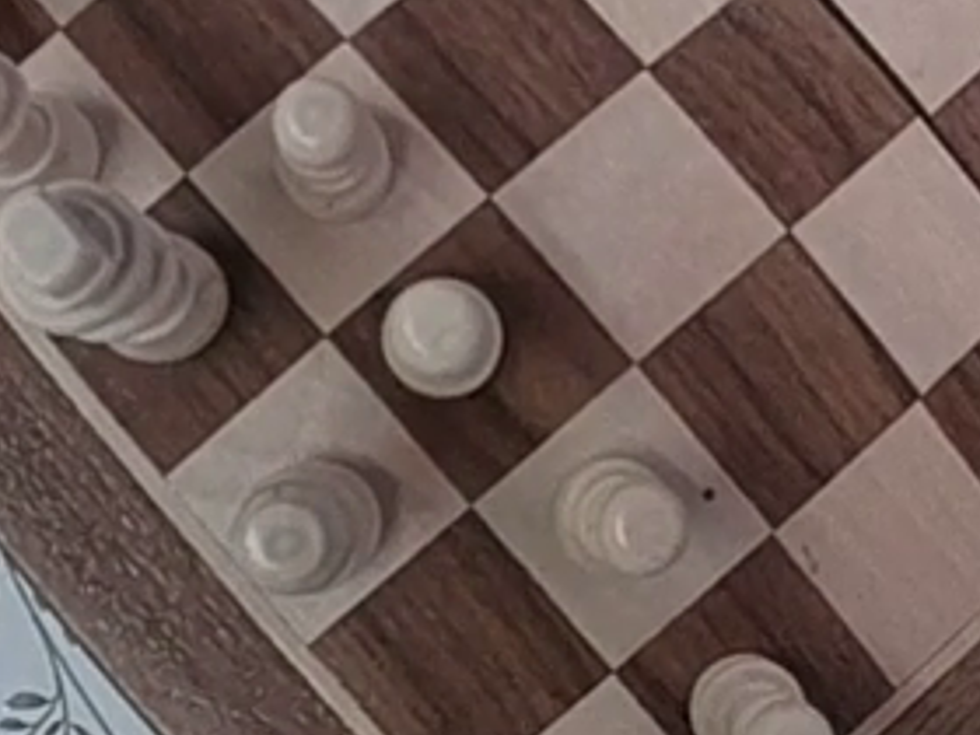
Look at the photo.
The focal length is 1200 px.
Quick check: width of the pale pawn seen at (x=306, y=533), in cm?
2.0 cm or so.
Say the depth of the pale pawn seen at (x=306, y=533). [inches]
Its depth is about 6.1 in.
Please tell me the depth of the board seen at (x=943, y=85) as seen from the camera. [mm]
Roughly 160 mm from the viewpoint.
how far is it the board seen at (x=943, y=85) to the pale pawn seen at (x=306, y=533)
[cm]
About 11.4 cm apart.
